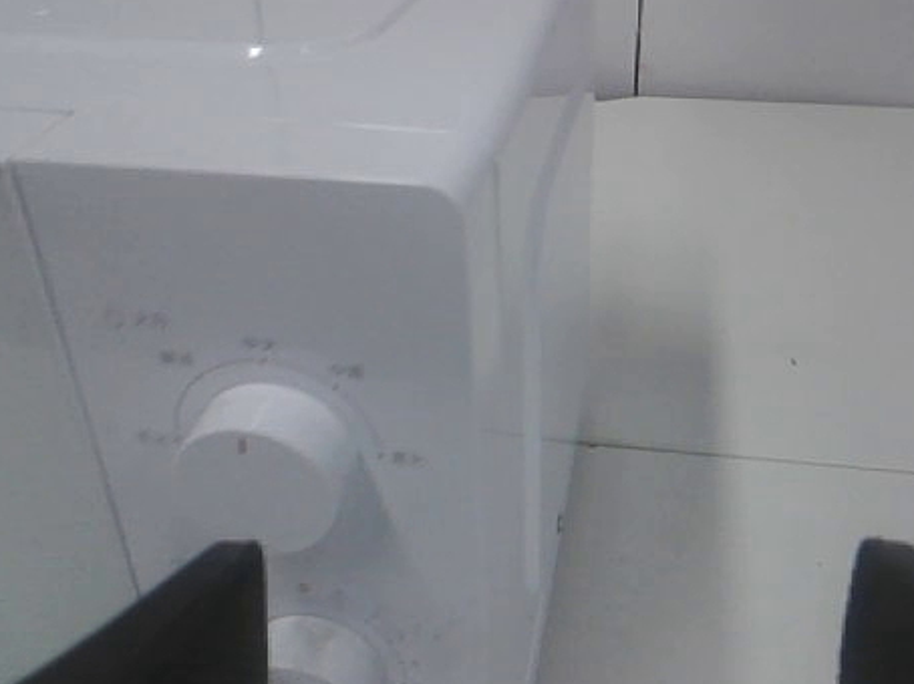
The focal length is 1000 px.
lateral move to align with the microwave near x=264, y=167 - 5.7 cm to the left
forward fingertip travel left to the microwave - 10.2 cm
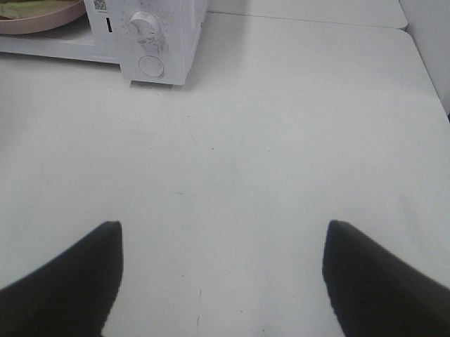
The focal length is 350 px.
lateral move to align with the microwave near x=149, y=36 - 8.7 cm to the left
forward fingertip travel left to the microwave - 36.7 cm
